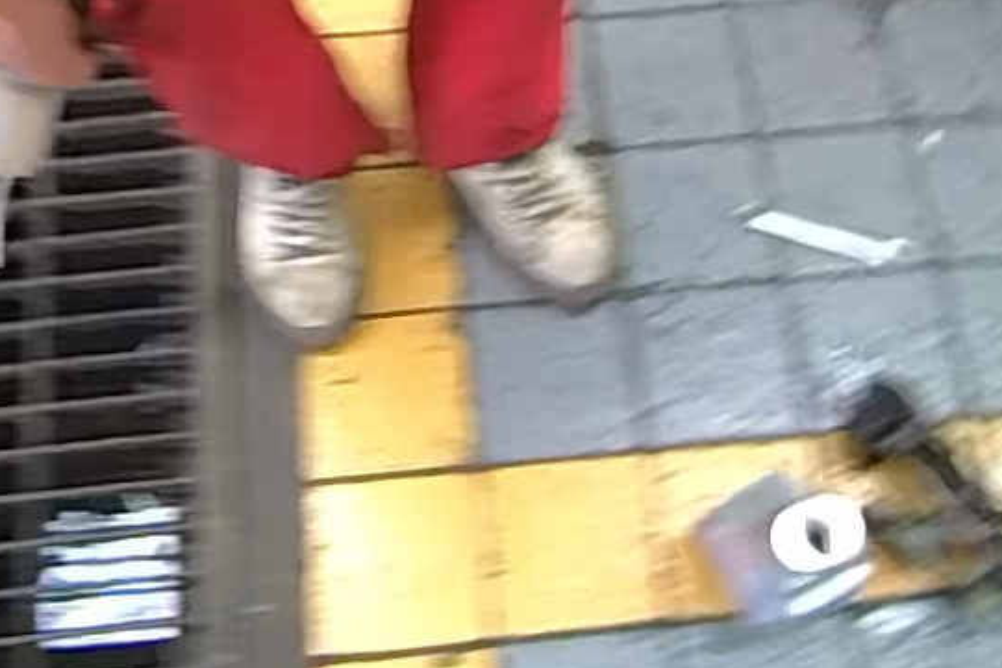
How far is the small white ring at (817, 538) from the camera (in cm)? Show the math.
Edges: (768, 533), (867, 533)
Physical size ≈ 6.9 cm
Size in pixels = 867 - 768 = 99 px
Focal length ≈ 1070 px
Depth = focal length * physical size / size in pixels = 1070 * 6.9 / 99 = 74.6 cm
